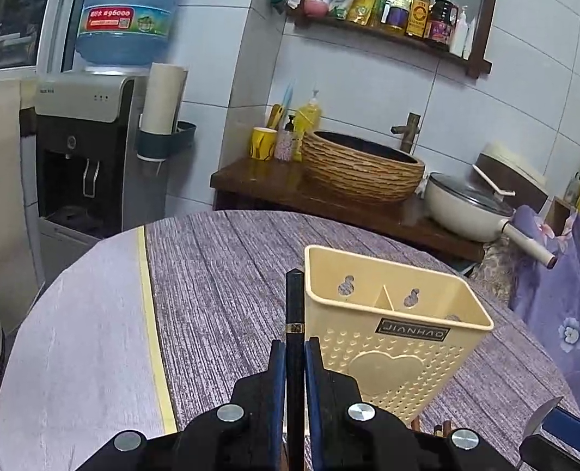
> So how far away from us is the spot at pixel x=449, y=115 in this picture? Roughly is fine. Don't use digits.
Forty-three inches.
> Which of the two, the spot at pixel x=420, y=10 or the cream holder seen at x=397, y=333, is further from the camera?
The spot at pixel x=420, y=10.
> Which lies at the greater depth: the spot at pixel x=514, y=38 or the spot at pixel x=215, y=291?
The spot at pixel x=514, y=38.
